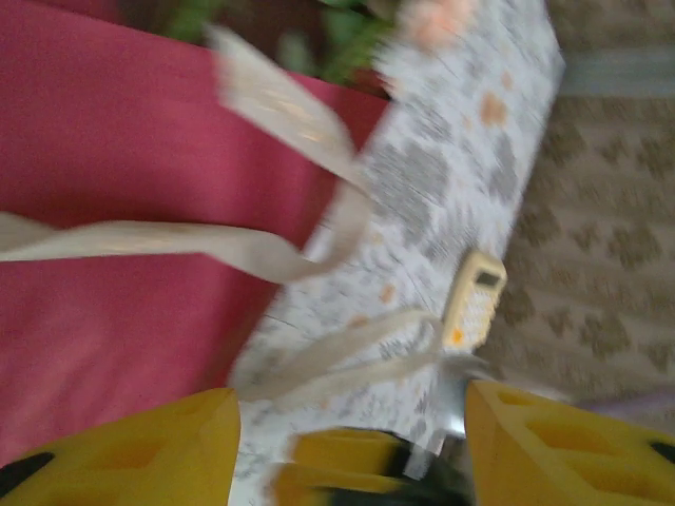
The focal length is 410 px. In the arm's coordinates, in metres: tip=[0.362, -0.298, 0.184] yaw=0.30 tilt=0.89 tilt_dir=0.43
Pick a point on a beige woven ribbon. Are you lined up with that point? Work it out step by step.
Beige woven ribbon: pixel (256, 90)
Where the gripper would land if lowered vertically: (108, 274)
Error right in the image ≈ 0.067 m
Error up in the image ≈ 0.070 m
Image right, in the arm's axes = (cos(yaw), sin(yaw)) = (cos(0.30), sin(0.30)) = (0.955, 0.296)
Image up, in the arm's axes = (-sin(yaw), cos(yaw)) = (-0.296, 0.955)
Move = error right · image right + error up · image up = 0.067 · (0.955, 0.296) + 0.070 · (-0.296, 0.955) = (0.043, 0.087) m
Goal = tip + move = (0.362, -0.298) + (0.043, 0.087) = (0.405, -0.211) m
Distance to move = √(0.043² + 0.087²) = 0.097 m
Lined up (within 0.02 m)? 0.097 ≥ 0.02, so no
